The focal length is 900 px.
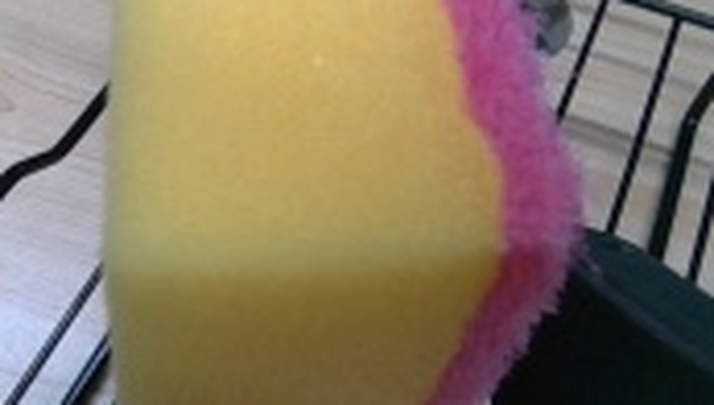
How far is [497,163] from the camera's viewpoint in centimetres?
5.8

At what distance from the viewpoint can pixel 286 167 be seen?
0.187 feet

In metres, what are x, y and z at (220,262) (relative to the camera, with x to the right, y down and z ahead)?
(-0.008, 0.004, 0.055)

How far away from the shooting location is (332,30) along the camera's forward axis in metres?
0.06

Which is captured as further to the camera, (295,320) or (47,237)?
(47,237)

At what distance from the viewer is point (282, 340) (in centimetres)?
6.2

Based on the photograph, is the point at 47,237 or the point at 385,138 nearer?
the point at 385,138

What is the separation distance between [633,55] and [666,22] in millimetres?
20

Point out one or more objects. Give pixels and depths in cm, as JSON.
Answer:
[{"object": "sponge", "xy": [303, 225], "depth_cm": 5.5}, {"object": "rack", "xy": [707, 101], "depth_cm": 26.1}]

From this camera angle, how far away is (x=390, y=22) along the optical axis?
6.4 centimetres

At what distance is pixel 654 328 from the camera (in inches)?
3.39

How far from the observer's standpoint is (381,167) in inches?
2.26

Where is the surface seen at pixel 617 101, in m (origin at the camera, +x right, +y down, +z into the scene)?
(0.070, -0.028, 0.274)

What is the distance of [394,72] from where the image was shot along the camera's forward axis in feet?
0.20

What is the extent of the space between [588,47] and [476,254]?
21.3 centimetres

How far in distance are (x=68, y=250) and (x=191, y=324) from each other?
0.17 meters
